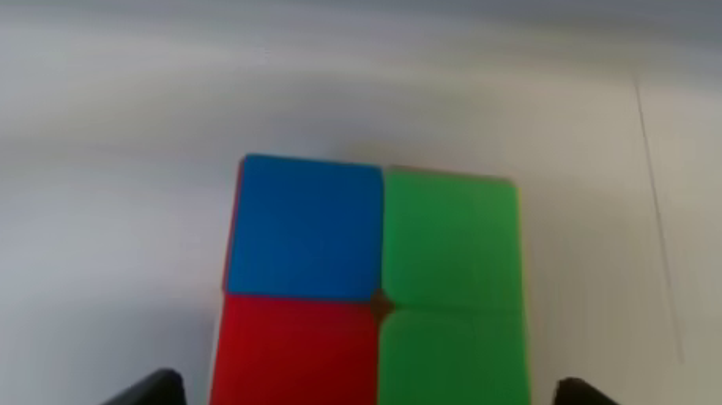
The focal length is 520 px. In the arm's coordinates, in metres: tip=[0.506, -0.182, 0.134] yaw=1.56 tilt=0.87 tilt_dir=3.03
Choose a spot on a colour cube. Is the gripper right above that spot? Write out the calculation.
Colour cube: at (375, 314)
Going straight down, the gripper lands at: (369, 382)
Offset right in the picture: about -0.001 m
Offset up in the picture: about 0.010 m
Picture right, in the arm's axes = (cos(yaw), sin(yaw)) = (cos(1.56), sin(1.56)) = (0.011, 1.000)
Picture up, in the arm's axes = (-sin(yaw), cos(yaw)) = (-1.000, 0.011)
Move = offset right * picture right + offset up * picture up = -0.001 * (0.011, 1.000) + 0.010 * (-1.000, 0.011) = (-0.010, -0.001) m
Goal = tip + move = (0.506, -0.182) + (-0.010, -0.001) = (0.496, -0.183) m
Length of the move = sqrt((-0.010)^2 + (-0.001)^2) = 0.010 m
Lined up (within 0.02 m)? 0.010 < 0.02, so yes
